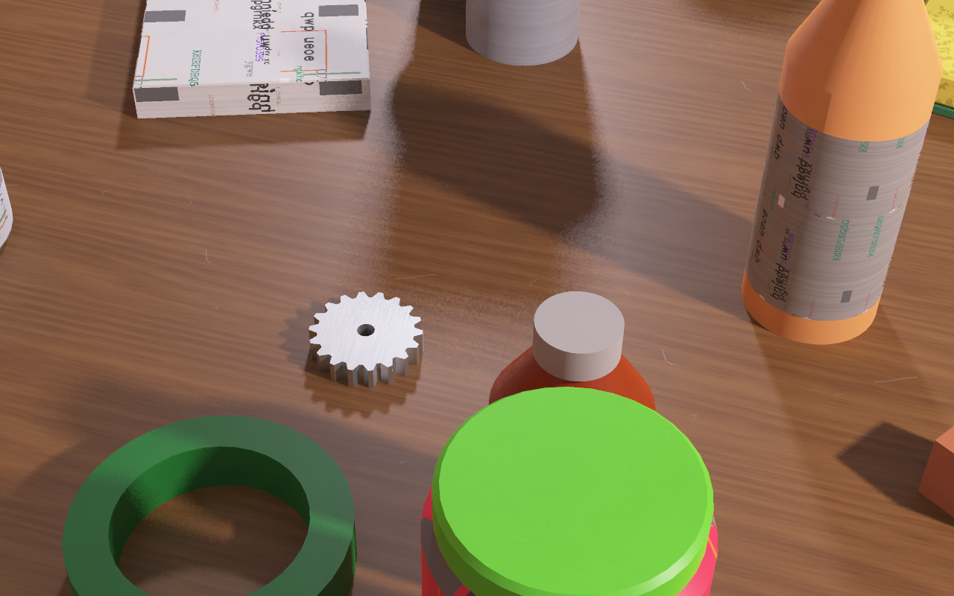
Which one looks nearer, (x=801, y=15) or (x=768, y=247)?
(x=768, y=247)

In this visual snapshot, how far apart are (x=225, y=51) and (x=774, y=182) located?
12.84 inches

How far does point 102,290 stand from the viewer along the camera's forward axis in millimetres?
681

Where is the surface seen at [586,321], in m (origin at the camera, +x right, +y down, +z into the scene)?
(0.036, 0.008, 0.480)

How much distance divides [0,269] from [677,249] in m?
0.326

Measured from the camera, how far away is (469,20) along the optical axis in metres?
0.829

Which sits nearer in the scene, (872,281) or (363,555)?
(363,555)

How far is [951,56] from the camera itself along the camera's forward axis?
79.1 centimetres

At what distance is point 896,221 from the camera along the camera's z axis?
24.58 inches

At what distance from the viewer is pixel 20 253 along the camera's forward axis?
0.699m

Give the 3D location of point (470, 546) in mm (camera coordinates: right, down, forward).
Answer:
(-2, 68, 396)

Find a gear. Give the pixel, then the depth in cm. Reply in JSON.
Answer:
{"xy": [366, 340], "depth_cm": 64.3}

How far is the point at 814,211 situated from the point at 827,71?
66 mm

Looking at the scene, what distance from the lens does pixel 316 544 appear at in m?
0.544

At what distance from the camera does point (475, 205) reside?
0.731 meters

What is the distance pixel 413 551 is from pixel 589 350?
0.477 feet

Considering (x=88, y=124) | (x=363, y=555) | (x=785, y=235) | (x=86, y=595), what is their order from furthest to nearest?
(x=88, y=124) > (x=785, y=235) > (x=363, y=555) > (x=86, y=595)

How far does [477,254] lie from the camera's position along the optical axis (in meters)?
0.704
